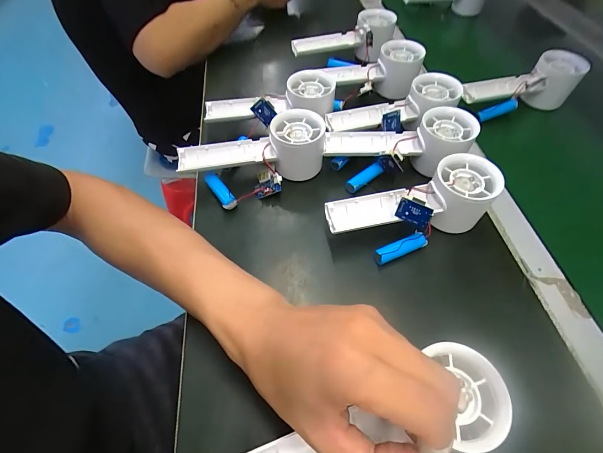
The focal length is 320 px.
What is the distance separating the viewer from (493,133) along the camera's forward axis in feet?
1.574

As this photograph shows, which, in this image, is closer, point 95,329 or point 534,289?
point 534,289

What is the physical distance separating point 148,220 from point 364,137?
9.62 inches

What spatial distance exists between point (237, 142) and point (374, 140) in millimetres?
156

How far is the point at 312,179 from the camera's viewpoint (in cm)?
35.7

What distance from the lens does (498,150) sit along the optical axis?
0.503 metres

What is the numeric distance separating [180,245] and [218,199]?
101mm

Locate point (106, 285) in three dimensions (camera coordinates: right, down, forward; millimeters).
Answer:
(-300, 91, 486)

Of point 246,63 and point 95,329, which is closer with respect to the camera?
point 95,329

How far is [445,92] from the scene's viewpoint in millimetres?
378

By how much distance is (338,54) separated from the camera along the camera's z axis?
0.496 meters

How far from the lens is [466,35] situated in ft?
2.247

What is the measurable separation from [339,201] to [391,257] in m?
0.070

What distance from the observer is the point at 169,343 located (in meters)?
0.433

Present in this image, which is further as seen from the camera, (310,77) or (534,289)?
(310,77)

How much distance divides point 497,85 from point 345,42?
237 millimetres

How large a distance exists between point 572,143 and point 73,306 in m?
0.805

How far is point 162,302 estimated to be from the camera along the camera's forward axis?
496 mm

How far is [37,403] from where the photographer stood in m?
0.264

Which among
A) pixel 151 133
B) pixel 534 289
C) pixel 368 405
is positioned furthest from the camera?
pixel 151 133

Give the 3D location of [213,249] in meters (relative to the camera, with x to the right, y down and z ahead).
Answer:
(-0.071, 0.019, 0.255)

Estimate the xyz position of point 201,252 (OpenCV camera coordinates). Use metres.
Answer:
(-0.078, 0.020, 0.246)

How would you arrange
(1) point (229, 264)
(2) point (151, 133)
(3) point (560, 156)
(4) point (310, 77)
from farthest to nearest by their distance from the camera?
(2) point (151, 133) > (3) point (560, 156) > (4) point (310, 77) > (1) point (229, 264)
